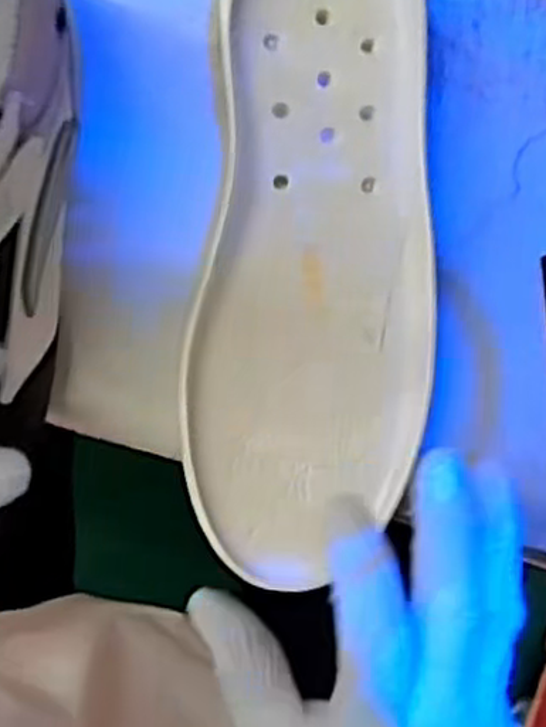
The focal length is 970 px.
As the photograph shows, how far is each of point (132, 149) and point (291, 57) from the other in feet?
0.26

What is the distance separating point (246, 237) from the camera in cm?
38.8

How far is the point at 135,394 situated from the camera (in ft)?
1.35

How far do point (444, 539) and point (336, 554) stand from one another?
0.126 ft

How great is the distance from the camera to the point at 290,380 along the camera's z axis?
399 mm

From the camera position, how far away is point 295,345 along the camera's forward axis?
0.40 metres

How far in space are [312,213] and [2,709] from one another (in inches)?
8.57

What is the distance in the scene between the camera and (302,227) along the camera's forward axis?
0.39 metres

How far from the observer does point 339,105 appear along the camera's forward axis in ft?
1.28

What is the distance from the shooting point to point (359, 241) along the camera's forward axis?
397mm

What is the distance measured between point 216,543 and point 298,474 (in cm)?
4.4

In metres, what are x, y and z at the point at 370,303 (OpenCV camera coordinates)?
(0.040, -0.025, 0.401)

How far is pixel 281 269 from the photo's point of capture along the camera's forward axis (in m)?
0.39

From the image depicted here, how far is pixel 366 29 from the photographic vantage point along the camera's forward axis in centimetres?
38.8

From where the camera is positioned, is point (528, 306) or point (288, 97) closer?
point (288, 97)

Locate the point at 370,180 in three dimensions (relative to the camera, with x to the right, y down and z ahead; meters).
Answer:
(0.040, -0.074, 0.393)

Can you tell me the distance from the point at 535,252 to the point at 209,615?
0.21m

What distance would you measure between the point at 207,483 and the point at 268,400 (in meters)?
0.04

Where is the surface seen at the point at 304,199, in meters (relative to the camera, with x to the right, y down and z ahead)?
(0.013, -0.067, 0.391)

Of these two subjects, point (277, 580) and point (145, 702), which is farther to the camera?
point (145, 702)
